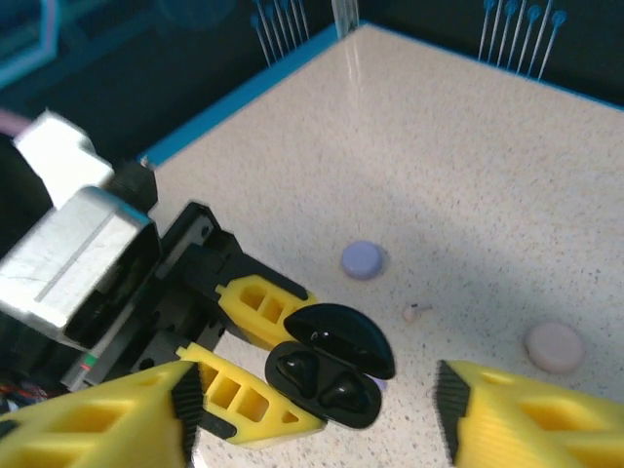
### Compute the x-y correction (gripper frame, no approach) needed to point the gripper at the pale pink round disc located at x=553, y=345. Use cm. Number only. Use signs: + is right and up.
[22.7, -18.1]

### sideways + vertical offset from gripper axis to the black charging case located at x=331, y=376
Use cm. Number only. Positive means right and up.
[0.6, -4.2]

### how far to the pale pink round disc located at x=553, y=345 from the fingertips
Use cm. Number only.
36.0

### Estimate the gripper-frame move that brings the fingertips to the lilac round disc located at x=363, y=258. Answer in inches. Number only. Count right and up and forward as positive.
[2.2, -6.0, 13.1]

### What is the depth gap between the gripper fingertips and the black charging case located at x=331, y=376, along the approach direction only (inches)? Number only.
1.6

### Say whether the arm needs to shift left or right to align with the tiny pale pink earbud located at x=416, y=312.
right

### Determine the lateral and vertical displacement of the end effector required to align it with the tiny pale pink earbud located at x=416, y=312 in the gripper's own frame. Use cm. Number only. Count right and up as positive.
[11.2, -19.0]

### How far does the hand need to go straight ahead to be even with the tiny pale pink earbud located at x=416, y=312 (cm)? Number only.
27.7

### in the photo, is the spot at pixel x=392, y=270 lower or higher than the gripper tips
Higher.

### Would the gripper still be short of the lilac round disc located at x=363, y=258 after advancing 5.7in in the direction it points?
Yes.

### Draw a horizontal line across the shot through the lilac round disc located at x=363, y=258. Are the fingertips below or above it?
Below.

